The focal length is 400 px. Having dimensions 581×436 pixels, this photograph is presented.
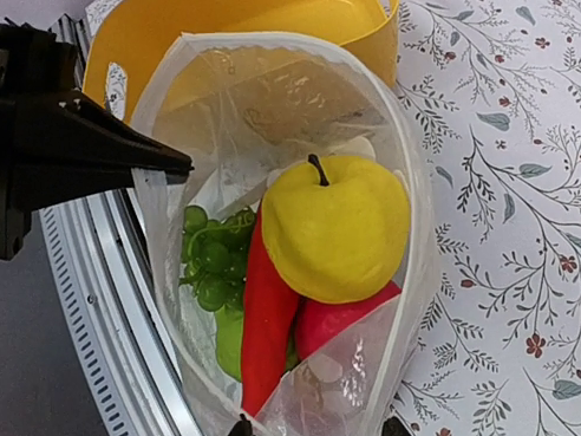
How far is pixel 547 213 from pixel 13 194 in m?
0.373

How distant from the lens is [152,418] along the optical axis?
13.82 inches

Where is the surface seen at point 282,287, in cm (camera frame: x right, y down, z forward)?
(-0.4, 3.7, 21.4)

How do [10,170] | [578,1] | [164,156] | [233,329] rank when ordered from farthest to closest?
[578,1] > [233,329] > [164,156] > [10,170]

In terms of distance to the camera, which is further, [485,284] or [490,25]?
[490,25]

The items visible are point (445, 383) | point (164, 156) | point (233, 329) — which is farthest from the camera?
point (445, 383)

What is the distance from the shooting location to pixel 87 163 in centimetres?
15.0

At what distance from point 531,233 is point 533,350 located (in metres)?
0.099

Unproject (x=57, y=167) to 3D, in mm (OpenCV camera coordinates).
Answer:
(-93, -21, 142)

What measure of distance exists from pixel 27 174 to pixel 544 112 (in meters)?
0.407

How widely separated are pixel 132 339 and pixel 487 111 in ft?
1.388

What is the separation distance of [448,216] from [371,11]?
0.236 meters

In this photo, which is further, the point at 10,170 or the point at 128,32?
the point at 128,32

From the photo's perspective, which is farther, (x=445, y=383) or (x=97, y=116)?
(x=445, y=383)

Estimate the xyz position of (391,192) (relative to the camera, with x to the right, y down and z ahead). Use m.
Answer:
(0.048, -0.012, 0.186)

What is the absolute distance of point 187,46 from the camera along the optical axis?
0.622 ft

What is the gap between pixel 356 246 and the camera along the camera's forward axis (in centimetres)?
17.9

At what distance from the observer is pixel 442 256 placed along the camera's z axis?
321 mm

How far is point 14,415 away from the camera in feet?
1.332

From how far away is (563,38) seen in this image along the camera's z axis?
1.125ft

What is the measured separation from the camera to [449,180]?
33.8cm

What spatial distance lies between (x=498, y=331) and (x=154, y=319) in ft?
1.058

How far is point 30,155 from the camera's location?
0.447 ft
